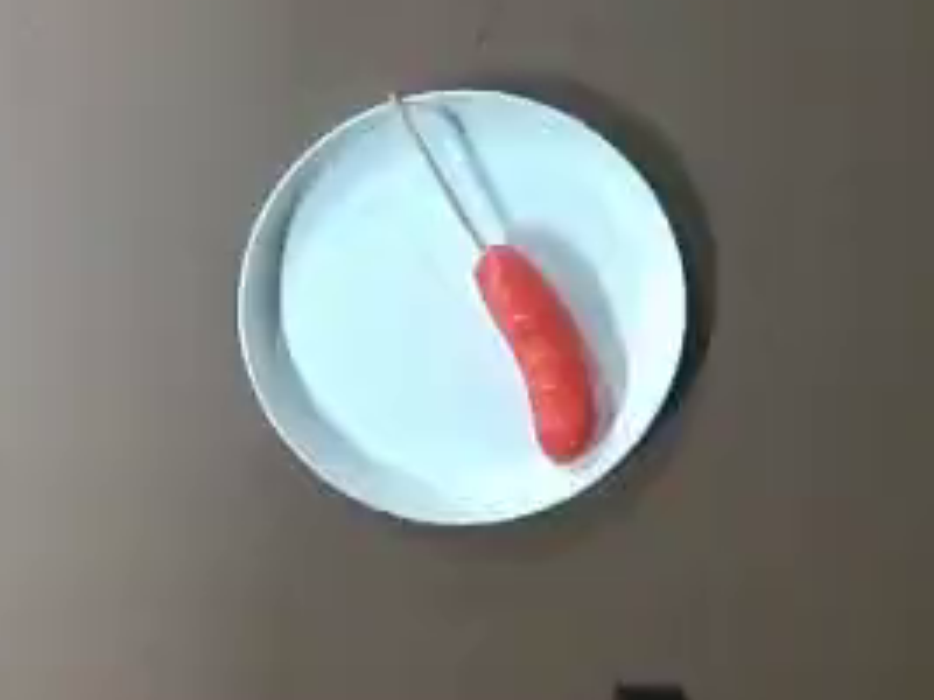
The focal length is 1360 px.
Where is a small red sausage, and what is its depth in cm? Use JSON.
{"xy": [519, 295], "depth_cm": 54.5}
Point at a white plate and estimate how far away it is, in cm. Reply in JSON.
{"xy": [379, 365], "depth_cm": 57.8}
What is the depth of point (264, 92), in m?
0.57
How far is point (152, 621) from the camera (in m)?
0.61
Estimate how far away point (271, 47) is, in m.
0.56
